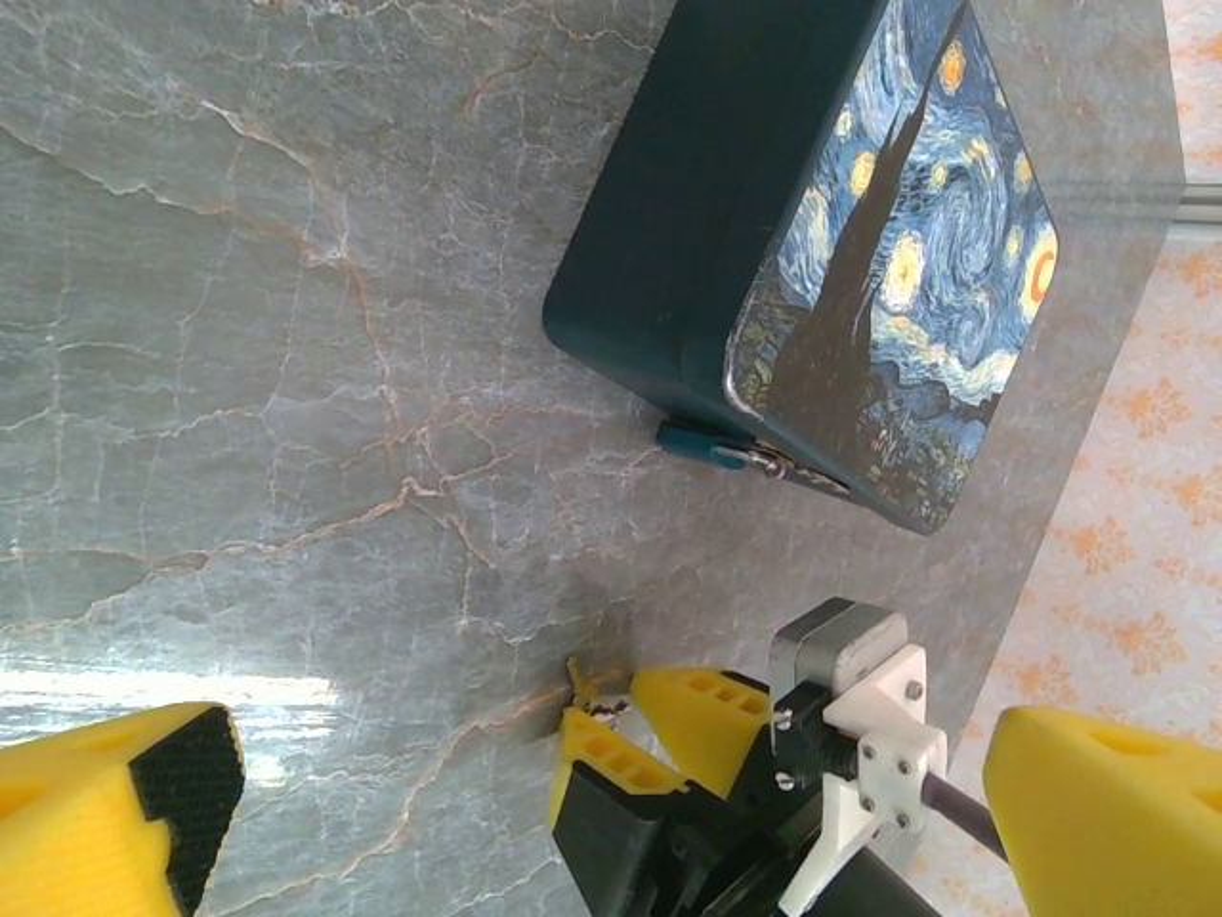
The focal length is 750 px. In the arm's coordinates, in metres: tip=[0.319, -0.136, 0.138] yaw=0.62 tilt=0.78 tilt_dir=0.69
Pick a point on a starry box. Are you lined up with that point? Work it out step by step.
Starry box: pixel (808, 262)
Spot straight below the gripper: (239, 463)
Offset right in the picture ≈ 0.117 m
Offset up in the picture ≈ 0.040 m
Picture right, in the arm's axes = (cos(yaw), sin(yaw)) = (cos(0.62), sin(0.62)) = (0.814, 0.581)
Picture up, in the arm's axes = (-sin(yaw), cos(yaw)) = (-0.581, 0.814)
Move = offset right × picture right + offset up × picture up = 0.117 × (0.814, 0.581) + 0.040 × (-0.581, 0.814) = (0.072, 0.101) m
Goal = tip + move = (0.319, -0.136) + (0.072, 0.101) = (0.391, -0.035) m
Length of the move = √(0.072² + 0.101²) = 0.124 m
Lined up (within 0.02 m)? 0.124 ≥ 0.02, so no
